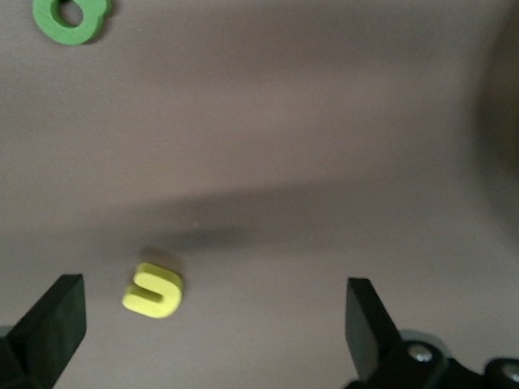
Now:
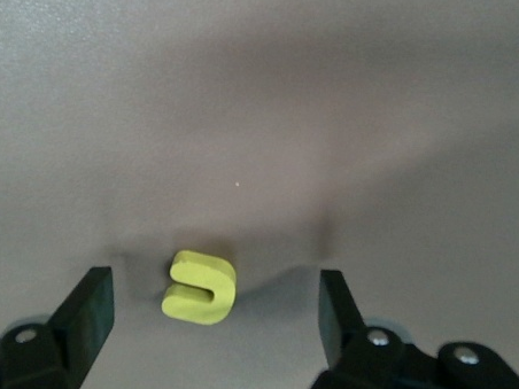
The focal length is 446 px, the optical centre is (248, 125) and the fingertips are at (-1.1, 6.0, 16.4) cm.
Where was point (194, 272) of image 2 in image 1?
[151, 281]
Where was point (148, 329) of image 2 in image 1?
[109, 316]
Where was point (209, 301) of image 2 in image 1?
[159, 302]
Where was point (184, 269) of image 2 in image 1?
[143, 278]
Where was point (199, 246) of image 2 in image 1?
[158, 260]
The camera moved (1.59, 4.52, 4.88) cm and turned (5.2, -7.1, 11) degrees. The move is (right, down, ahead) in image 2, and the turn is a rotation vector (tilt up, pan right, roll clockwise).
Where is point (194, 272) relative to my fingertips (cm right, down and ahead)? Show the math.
Match in image 1: (151, 281)
Lens distortion: small
Corrected for the turn = (151, 281) rotated by (-5.2, 7.1, -11) degrees = (241, 336)
Disparity in y = 336 - 272 = 64 px
Pixels from centre = 336 - 125 = 211 px
Depth = (focal length × move down - pixels from centre × move ahead) / disparity = (446 × 4.52 - 211 × 4.88) / 64 = (2015.92 - 1029.68) / 64 = 986.24 / 64 = 15.4 cm
Right of the camera = (x - centre x) × depth / focal length = (194 - 248) × 15.4 / 446 = -1.9 cm
Down from the camera = (y - centre y) × depth / focal length = (272 - 125) × 15.4 / 446 = 5.1 cm
From the fingertips = (right, down, depth) - fingertips = (-1.9, 5.1, 15.4) - (-1.1, 6.0, 16.4) = (-0.8, -0.9, -1.0) cm
Between the fingers? yes
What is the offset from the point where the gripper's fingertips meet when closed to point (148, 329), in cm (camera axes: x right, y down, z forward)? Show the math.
Match in image 1: (109, 316)
Lens distortion: small
Corrected for the turn = (109, 316) rotated by (-5.2, 7.1, -11) degrees = (206, 379)
Disparity in x = 206 - 148 = 58 px
Pixels from centre = 206 - 248 = -42 px
Depth = (focal length × move right - pixels from centre × move ahead) / disparity = (446 × 1.59 - (-42) × 4.88) / 58 = (709.14 - (-204.96)) / 58 = 914.1 / 58 = 15.8 cm
Right of the camera = (x - centre x) × depth / focal length = (148 - 248) × 15.8 / 446 = -3.5 cm
Down from the camera = (y - centre y) × depth / focal length = (329 - 125) × 15.8 / 446 = 7.2 cm
From the fingertips = (right, down, depth) - fingertips = (-3.5, 7.2, 15.8) - (-1.1, 6.0, 16.4) = (-2.4, 1.2, -0.6) cm
Between the fingers? maybe
